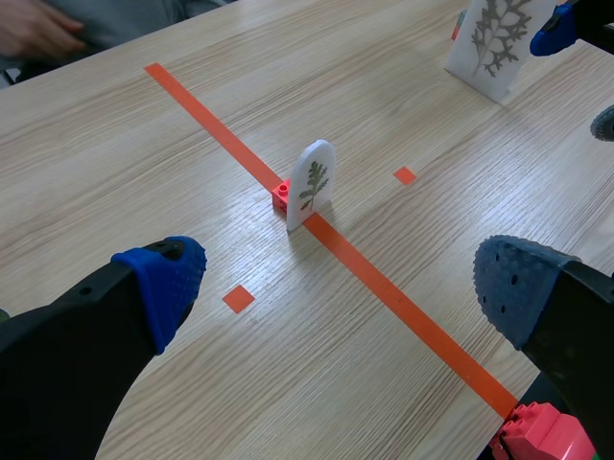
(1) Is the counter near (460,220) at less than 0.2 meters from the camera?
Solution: nope
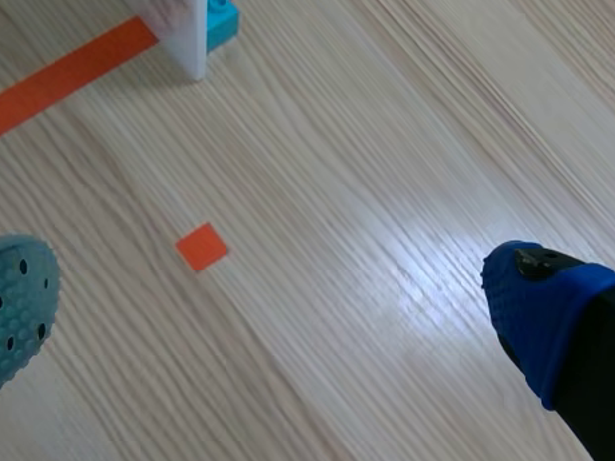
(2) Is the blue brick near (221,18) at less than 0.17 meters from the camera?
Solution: nope
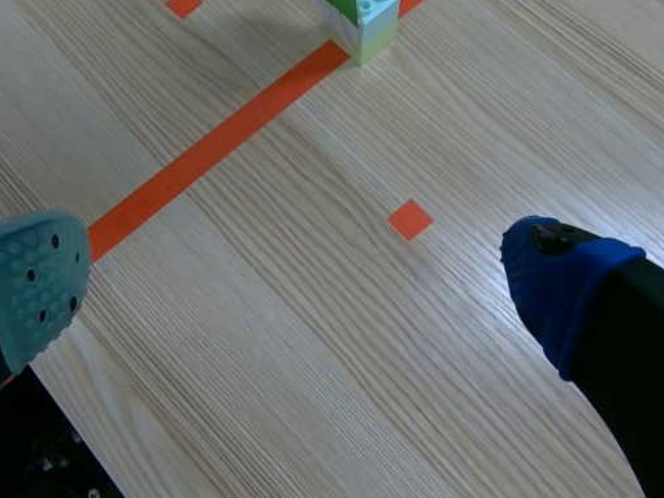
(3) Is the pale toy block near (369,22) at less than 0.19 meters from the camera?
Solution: nope
